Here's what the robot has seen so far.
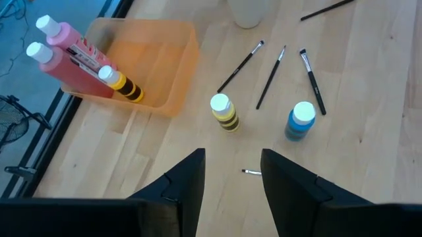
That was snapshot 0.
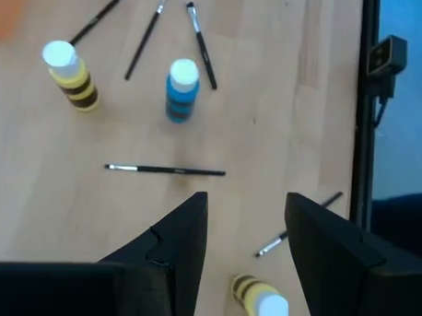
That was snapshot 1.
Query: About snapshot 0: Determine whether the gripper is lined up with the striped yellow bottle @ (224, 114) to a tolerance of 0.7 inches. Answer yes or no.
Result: No
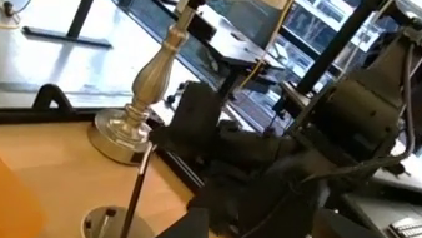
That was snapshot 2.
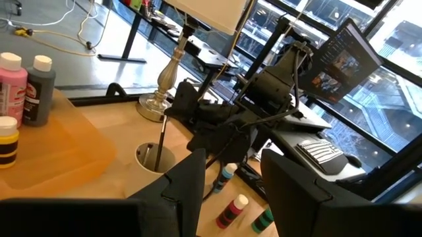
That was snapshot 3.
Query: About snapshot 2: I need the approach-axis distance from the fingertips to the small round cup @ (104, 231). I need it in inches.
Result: ~11.4 inches
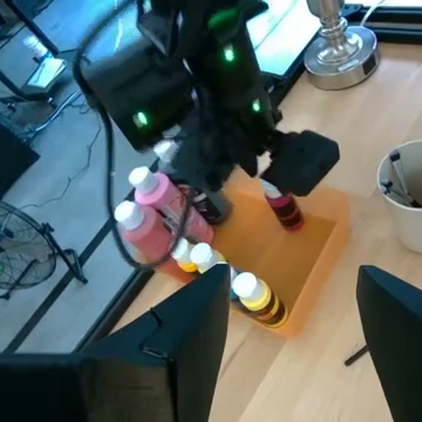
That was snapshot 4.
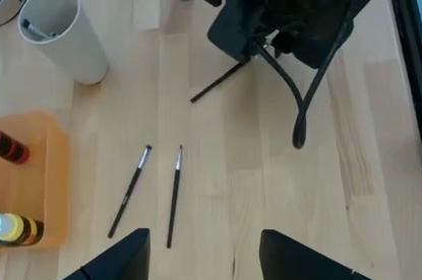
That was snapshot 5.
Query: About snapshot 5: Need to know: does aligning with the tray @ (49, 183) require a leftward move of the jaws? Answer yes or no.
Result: Yes
